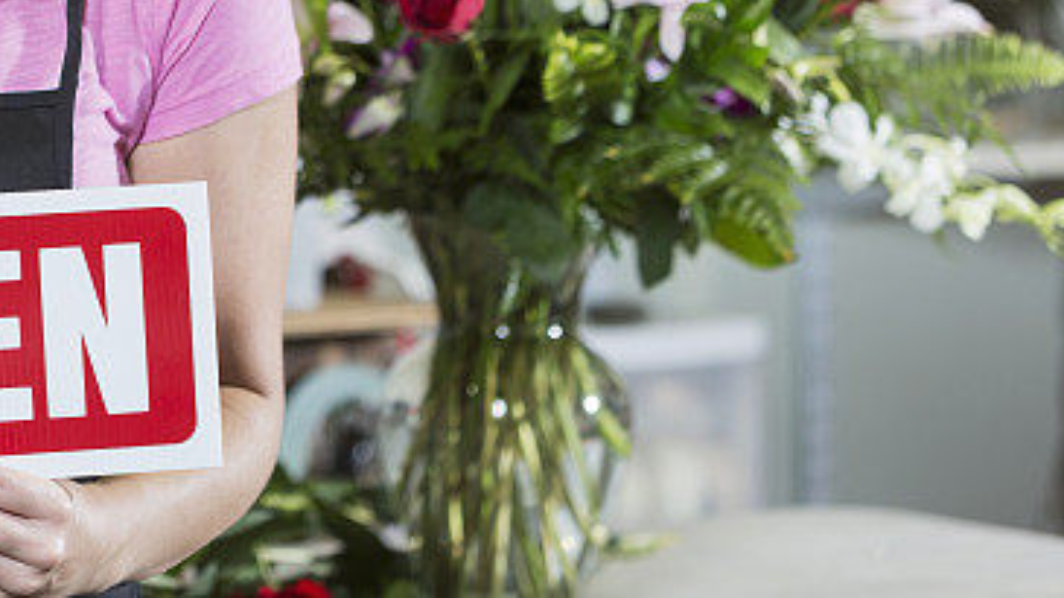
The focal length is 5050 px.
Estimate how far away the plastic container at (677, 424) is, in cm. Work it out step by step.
Edges: (675, 319), (675, 529)
Real size ≈ 19.8 cm
Size in the image = 529 - 319 = 210 px
Depth = focal length · real size / size in the image = 5050 · 19.8 / 210 = 476.1 cm
